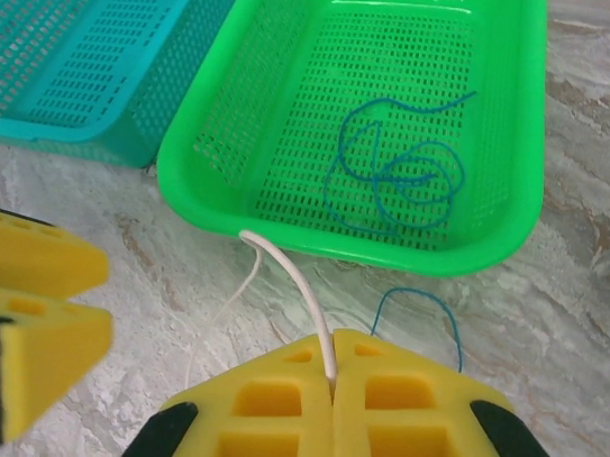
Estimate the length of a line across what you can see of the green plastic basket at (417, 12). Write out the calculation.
Real size ≈ 26.1 cm
Edges: (189, 91), (544, 98)
Size in pixels = √((544 − 189)² + (98 − 91)²) = 355 px
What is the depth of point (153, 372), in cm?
33.9
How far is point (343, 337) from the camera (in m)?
0.087
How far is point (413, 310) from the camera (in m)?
0.337
